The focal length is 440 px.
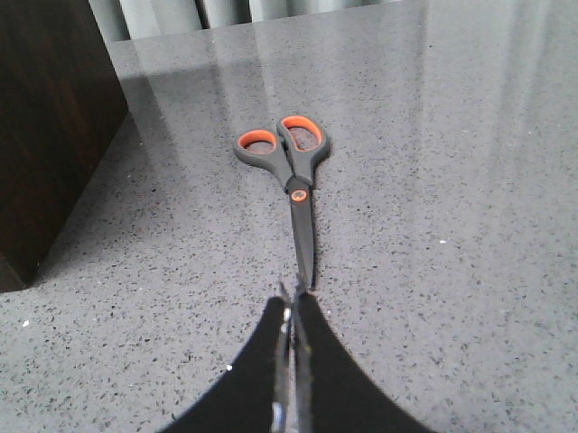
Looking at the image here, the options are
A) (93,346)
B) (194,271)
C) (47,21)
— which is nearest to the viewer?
(93,346)

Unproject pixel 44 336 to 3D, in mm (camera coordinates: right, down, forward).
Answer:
(-140, 73, 252)

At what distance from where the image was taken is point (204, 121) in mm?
442

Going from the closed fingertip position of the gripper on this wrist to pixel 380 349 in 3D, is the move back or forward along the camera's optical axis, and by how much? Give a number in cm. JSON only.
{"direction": "forward", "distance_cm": 10.2}

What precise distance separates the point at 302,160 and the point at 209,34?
407 millimetres

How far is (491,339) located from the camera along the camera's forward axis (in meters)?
0.216

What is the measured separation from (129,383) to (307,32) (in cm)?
52.8

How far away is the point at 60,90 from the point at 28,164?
0.253 feet

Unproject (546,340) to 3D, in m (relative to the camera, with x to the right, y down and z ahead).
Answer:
(0.121, 0.064, 0.212)

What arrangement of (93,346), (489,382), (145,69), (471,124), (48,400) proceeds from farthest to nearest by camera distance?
(145,69) > (471,124) > (93,346) > (48,400) > (489,382)

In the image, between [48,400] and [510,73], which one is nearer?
[48,400]

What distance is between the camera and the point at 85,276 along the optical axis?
0.938 feet

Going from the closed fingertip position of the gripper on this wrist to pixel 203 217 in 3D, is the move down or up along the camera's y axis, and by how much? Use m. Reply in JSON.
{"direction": "up", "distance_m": 0.024}

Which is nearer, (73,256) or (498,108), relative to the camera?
(73,256)

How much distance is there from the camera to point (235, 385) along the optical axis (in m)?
0.074

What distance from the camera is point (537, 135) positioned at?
0.349 meters

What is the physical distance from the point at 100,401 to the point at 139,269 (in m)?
0.088

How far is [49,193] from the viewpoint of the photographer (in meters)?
0.316

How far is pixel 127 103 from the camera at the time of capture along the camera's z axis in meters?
0.497

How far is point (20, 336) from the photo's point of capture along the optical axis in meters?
0.255

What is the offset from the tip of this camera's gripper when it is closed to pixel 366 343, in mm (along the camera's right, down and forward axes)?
(36, 37, 105)

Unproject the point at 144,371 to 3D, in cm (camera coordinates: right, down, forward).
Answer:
(-7.5, 8.3, 22.6)

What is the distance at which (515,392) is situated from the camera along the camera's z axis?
0.638ft

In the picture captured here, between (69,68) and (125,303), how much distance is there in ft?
0.688

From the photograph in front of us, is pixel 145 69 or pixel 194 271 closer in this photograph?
pixel 194 271

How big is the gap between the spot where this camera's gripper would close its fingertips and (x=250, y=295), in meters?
0.143

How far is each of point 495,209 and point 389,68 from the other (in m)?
0.254
